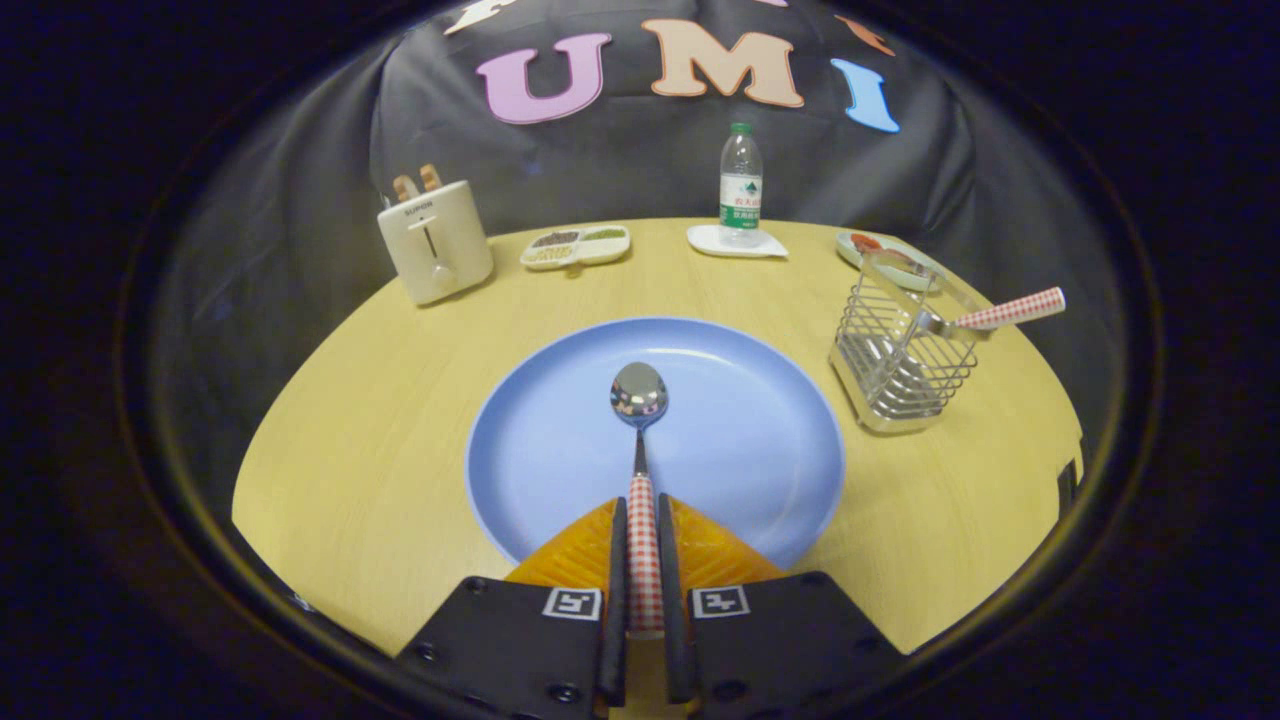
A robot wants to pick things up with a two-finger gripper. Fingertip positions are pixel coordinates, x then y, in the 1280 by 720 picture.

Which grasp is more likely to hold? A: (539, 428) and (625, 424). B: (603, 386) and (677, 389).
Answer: B

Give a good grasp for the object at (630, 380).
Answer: [[595, 394], [681, 388]]

